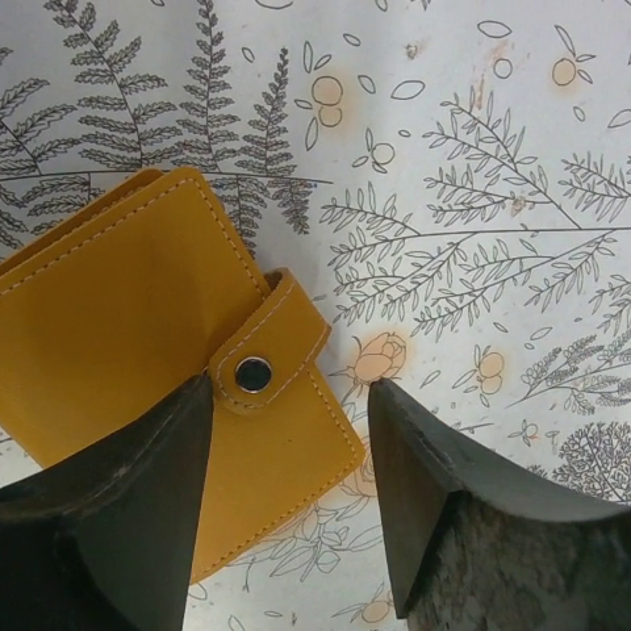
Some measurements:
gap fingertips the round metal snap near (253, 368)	1.2 cm.
